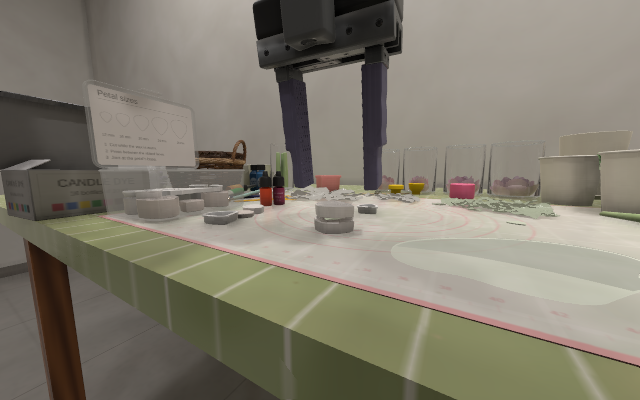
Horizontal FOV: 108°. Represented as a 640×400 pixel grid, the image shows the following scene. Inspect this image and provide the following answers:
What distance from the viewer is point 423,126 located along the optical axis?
2.698ft

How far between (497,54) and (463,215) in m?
0.705

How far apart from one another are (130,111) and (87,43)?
9.570 feet

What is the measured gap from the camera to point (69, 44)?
2.033 m

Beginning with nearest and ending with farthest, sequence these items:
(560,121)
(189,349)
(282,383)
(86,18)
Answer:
(282,383), (560,121), (189,349), (86,18)

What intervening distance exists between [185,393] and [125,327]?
0.639 metres

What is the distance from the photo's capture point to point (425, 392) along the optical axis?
62mm

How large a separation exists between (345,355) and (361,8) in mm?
196

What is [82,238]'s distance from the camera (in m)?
0.202

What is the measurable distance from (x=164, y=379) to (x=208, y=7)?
182.6 cm

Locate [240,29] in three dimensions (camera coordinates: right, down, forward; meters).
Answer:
(-0.411, -0.882, 1.203)

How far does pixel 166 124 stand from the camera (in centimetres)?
36.0

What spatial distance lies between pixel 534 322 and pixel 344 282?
0.075 m

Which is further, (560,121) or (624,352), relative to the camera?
(560,121)

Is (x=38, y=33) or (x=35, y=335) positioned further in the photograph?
(x=38, y=33)

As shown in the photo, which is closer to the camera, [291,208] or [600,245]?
[600,245]

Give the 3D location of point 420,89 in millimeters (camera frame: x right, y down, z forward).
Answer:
(352, -387, 814)

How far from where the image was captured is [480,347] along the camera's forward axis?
76mm

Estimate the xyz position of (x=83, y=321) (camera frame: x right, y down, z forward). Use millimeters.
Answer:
(-1289, 662, 1266)

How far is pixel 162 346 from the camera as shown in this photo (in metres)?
1.083

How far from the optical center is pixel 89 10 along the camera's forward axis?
2069mm

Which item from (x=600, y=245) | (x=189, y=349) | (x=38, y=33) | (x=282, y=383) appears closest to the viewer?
(x=282, y=383)

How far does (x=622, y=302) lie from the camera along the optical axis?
0.100 m
